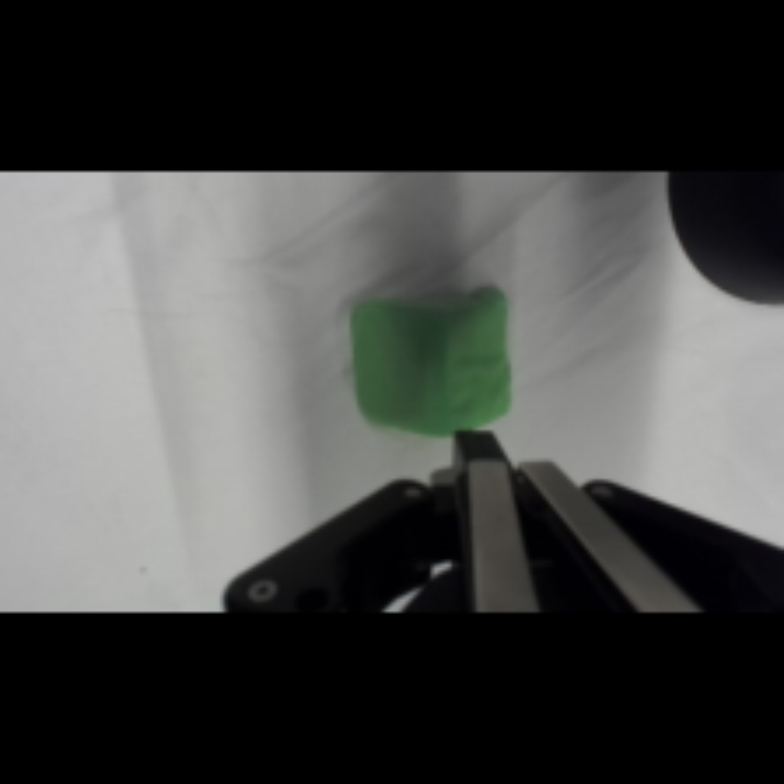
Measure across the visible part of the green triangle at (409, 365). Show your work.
True size ≈ 9.7 cm
Endpoints: (355, 369), (509, 359)
Size in pixels = √((509 - 355)² + (369 - 359)²) = 154 px
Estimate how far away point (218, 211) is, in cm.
25.6
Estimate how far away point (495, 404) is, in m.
0.268
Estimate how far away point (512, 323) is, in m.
0.277
